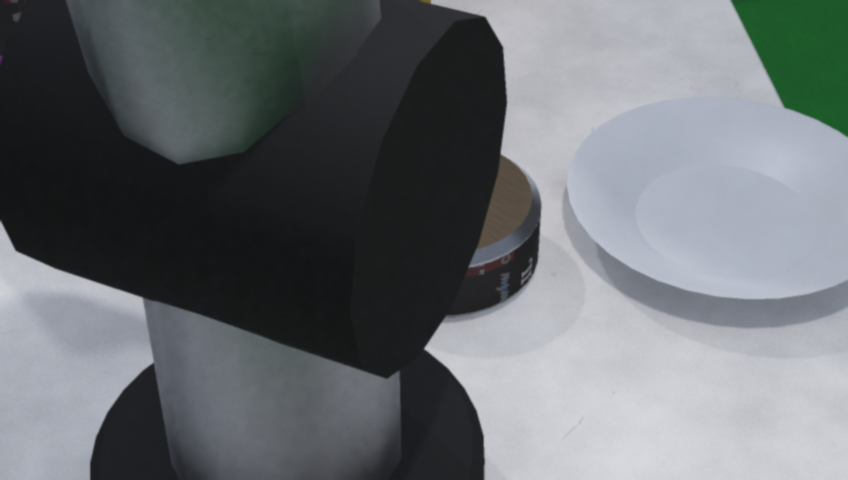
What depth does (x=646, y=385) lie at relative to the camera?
579 millimetres

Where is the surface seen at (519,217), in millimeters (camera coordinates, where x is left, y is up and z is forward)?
(-39, 9, 604)

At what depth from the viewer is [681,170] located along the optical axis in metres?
0.678

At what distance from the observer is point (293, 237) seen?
14.63 inches

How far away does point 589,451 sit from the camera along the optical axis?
55.3cm

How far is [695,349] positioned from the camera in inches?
23.39

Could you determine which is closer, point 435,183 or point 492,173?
point 435,183

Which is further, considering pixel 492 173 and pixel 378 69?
pixel 492 173

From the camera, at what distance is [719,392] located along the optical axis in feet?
1.889

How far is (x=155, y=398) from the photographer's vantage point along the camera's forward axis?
527 millimetres

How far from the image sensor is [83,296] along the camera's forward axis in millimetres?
620

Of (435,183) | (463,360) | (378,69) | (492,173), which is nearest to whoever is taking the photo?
(378,69)

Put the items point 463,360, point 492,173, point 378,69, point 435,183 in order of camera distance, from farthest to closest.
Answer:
point 463,360, point 492,173, point 435,183, point 378,69

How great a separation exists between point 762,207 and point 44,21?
36.6 cm

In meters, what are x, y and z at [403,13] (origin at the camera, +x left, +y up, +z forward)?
(0.005, 0.060, 0.389)

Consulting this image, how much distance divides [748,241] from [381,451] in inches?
9.11

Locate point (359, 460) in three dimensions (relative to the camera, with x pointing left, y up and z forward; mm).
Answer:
(21, -71, 473)

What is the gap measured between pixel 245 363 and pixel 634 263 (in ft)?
0.733

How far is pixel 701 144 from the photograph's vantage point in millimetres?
685

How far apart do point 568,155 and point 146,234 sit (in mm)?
337

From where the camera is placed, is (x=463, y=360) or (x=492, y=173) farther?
(x=463, y=360)

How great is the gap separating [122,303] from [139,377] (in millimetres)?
88

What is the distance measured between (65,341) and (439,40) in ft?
0.927
